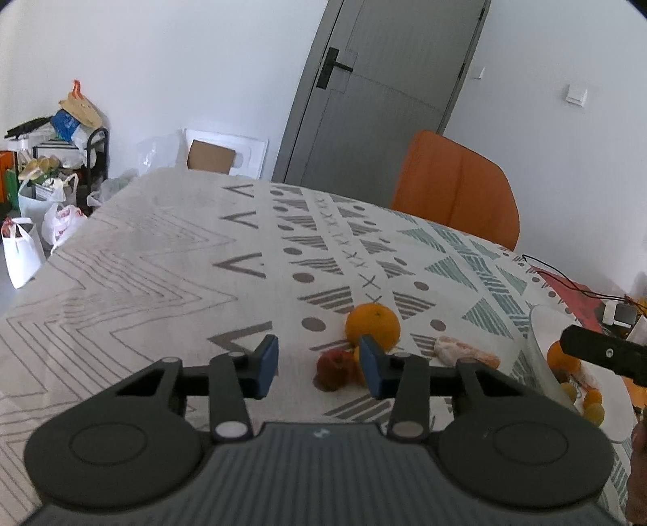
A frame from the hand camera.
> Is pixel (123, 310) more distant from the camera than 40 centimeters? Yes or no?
no
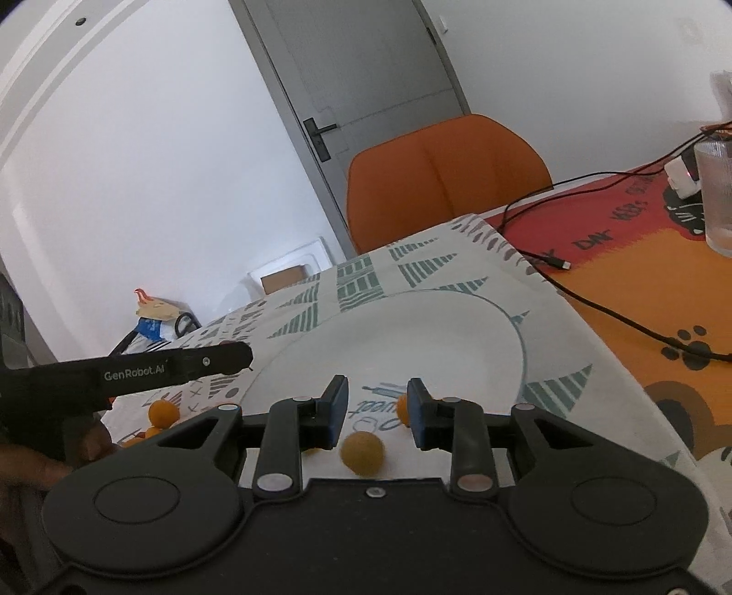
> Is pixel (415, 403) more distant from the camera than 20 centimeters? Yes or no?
no
